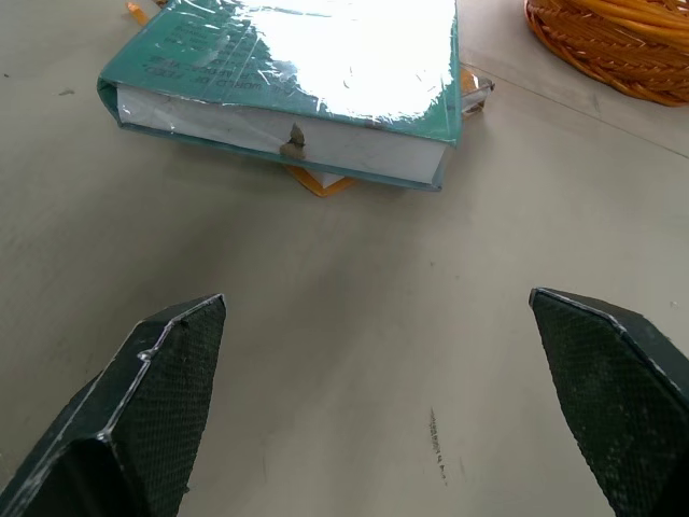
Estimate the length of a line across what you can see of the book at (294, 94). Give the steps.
True size ≈ 17.3 cm
Edge pixels: (100, 94), (460, 94)
Size in the image = 460 − 100 = 360 px
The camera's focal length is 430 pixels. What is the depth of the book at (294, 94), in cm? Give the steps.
Distance from the camera = focal length × true size ÷ size in the image = 430 × 17.3 ÷ 360 = 20.7 cm
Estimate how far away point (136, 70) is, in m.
0.195
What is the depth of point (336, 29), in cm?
23.9
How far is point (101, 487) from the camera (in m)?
0.058
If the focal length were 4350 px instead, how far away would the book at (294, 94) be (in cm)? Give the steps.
Distance from the camera = focal length × true size ÷ size in the image = 4350 × 17.3 ÷ 360 = 209.0 cm
